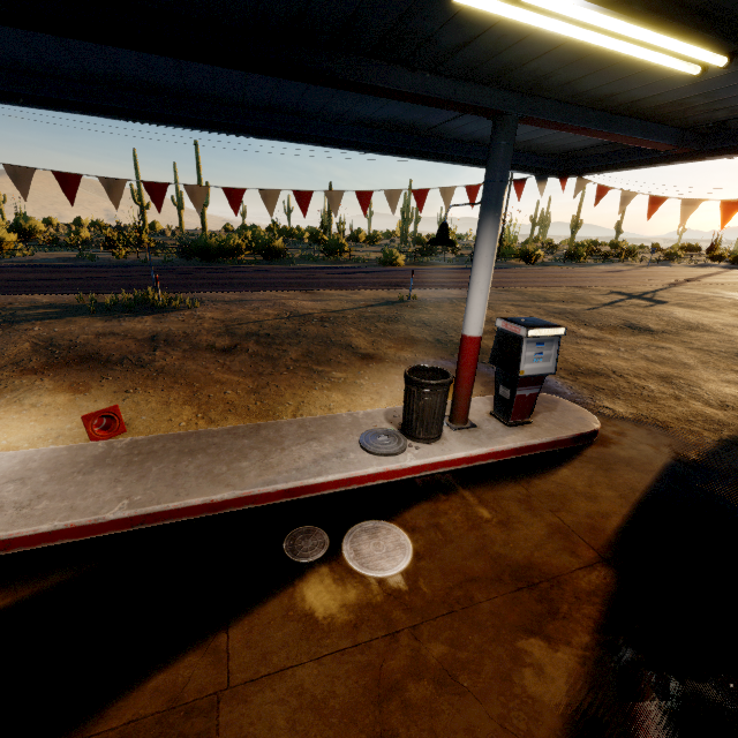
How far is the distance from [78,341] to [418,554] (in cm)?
848

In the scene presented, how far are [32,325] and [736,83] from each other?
12.9 meters

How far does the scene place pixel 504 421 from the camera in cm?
555

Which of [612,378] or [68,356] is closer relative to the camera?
[68,356]

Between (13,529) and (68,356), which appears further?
(68,356)

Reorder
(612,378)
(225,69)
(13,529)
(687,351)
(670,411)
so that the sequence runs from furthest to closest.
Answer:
(687,351) → (612,378) → (670,411) → (225,69) → (13,529)

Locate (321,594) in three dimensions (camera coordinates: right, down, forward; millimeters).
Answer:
(-394, 1858, 3041)

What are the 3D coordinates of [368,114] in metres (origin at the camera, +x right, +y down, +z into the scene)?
(-0.01, -3.49, 5.07)

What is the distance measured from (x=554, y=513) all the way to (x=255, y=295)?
11813mm

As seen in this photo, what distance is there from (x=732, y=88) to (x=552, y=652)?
5345mm

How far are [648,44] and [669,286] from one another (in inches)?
967

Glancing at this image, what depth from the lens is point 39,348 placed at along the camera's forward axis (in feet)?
25.0

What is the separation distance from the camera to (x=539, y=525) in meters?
3.91

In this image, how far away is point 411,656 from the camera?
263 centimetres

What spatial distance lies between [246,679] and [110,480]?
2577mm

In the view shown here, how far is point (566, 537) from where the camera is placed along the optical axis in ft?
12.4

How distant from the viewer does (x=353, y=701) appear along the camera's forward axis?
2.36m

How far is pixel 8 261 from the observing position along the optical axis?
19562mm

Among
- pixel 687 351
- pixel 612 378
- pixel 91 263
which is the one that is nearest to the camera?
pixel 612 378

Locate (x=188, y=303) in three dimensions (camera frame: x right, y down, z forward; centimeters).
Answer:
(-536, -194, 1096)

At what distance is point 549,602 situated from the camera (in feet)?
10.1

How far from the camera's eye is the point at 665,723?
2346 millimetres

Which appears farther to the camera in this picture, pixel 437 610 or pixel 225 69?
pixel 225 69
